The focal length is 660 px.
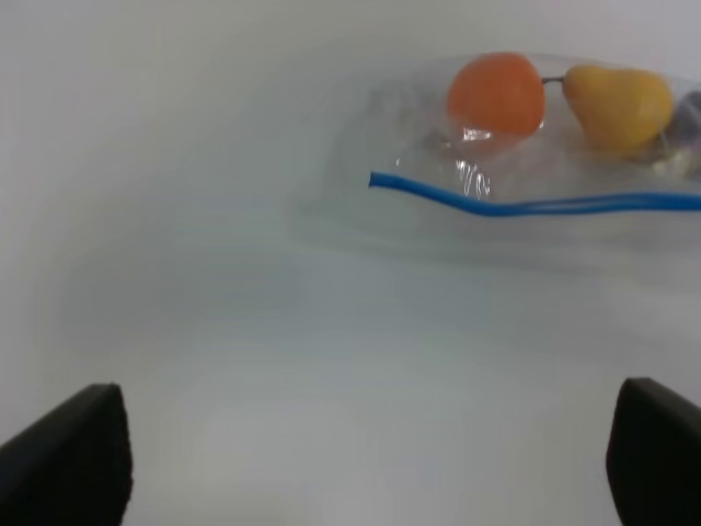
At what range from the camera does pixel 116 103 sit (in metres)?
0.607

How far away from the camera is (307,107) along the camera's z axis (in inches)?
23.93

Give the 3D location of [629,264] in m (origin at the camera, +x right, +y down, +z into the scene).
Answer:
(0.215, -0.002, 0.529)

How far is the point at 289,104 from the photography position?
609 mm

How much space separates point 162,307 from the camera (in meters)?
0.496

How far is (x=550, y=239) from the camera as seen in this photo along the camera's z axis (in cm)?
53.9

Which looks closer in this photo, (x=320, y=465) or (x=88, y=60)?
(x=320, y=465)

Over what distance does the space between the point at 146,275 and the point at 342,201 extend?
167 mm

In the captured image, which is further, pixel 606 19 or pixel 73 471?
pixel 606 19

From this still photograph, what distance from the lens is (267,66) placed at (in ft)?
2.069

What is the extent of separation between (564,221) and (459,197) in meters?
0.091

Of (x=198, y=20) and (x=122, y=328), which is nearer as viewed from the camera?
(x=122, y=328)

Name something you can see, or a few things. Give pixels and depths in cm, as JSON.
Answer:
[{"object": "bag", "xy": [527, 164], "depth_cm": 54.6}]

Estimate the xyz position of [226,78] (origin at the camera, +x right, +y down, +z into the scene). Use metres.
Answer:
(-0.122, -0.176, 0.624)

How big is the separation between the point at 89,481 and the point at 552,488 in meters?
0.378

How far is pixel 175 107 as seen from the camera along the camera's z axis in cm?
60.6

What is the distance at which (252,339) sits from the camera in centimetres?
48.3

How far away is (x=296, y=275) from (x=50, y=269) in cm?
18.6
